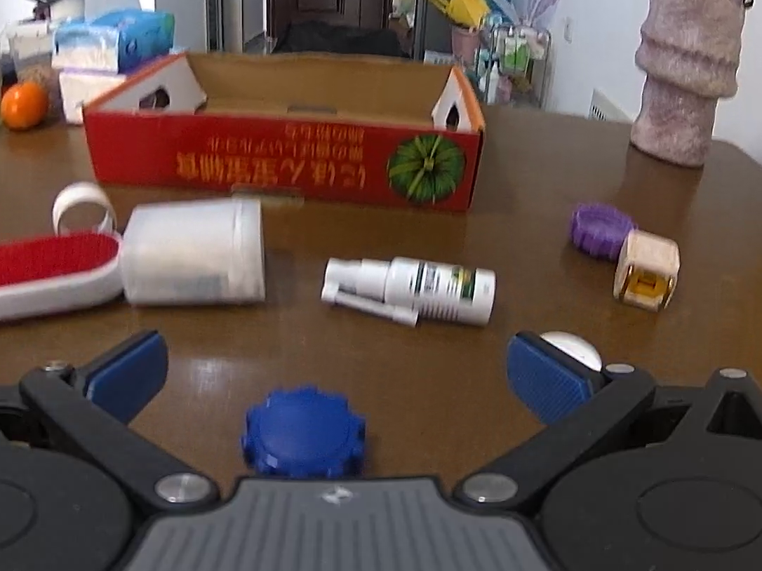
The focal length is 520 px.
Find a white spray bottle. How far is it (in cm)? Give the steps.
Pixel: (422, 287)
Opposite edges: (323, 279), (493, 304)
Apparent span = √((493 − 323)² + (304 − 279)²) = 172 px
Physical span ≈ 9.8 cm
Depth = focal length × physical span ÷ apparent span = 520 × 9.8 ÷ 172 = 29.6 cm
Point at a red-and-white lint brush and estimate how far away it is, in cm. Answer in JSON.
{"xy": [21, 276], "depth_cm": 26.4}
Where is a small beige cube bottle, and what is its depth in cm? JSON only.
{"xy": [645, 271], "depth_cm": 29.2}
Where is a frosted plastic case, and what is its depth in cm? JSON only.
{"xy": [197, 261], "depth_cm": 28.2}
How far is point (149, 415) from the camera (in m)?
0.22
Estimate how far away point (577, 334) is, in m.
0.28
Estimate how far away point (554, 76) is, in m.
1.87
